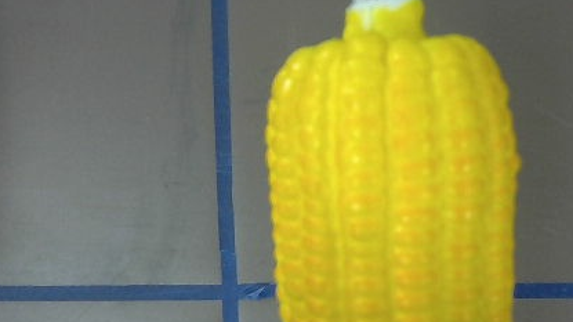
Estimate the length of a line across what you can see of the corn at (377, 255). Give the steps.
Real size ≈ 4.8 cm
Edges: (275, 255), (512, 255)
Size in the image = 512 - 275 = 237 px
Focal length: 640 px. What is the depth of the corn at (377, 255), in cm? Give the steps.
Depth = focal length · real size / size in the image = 640 · 4.8 / 237 = 13.0 cm
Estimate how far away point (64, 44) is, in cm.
38.7
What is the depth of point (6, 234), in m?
0.40
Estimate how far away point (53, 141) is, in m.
0.39
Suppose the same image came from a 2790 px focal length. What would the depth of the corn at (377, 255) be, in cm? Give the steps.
Depth = focal length · real size / size in the image = 2790 · 4.8 / 237 = 56.5 cm
